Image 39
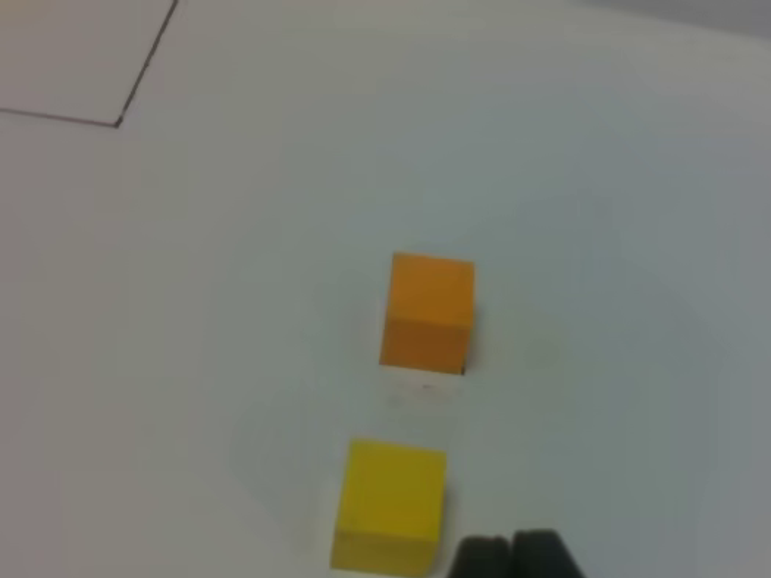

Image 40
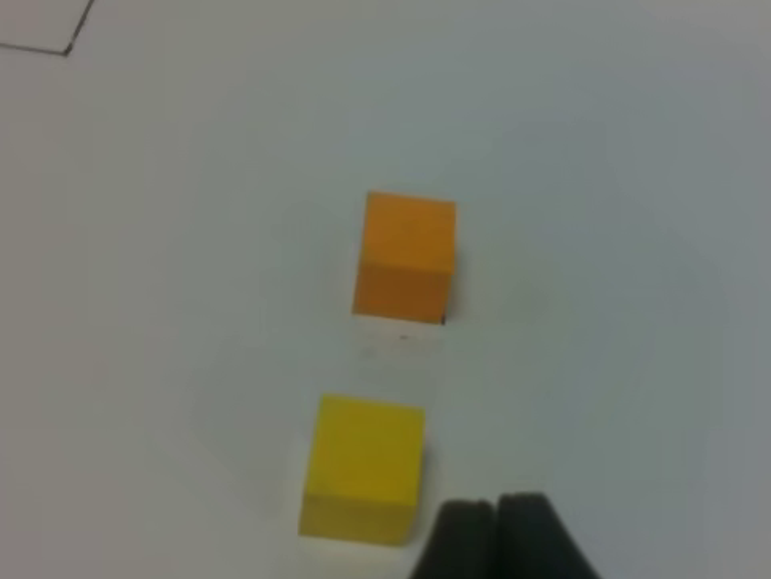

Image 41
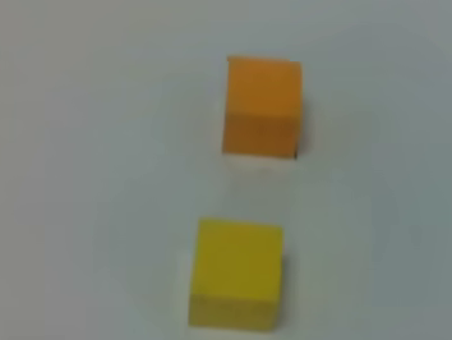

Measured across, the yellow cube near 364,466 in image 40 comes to 4.2cm.
